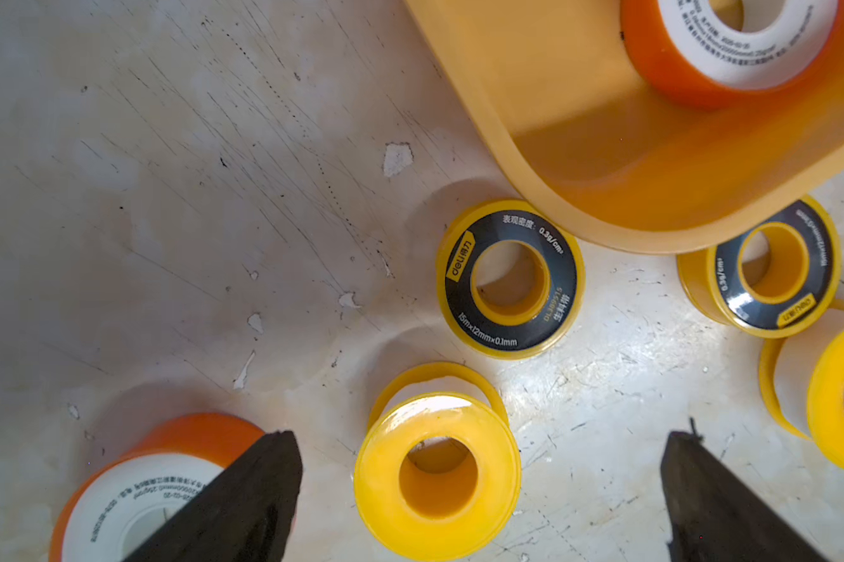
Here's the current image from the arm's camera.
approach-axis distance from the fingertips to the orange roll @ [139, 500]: 0.02 m
